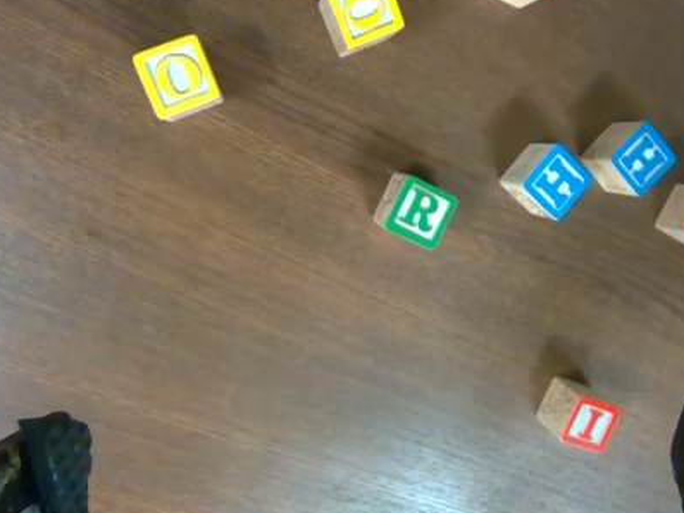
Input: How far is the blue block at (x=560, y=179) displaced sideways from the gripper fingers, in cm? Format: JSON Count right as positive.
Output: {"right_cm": 10.5}
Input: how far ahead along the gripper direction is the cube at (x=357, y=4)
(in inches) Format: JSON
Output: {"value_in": 8.4}
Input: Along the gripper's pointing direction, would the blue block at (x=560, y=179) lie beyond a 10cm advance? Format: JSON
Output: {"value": true}
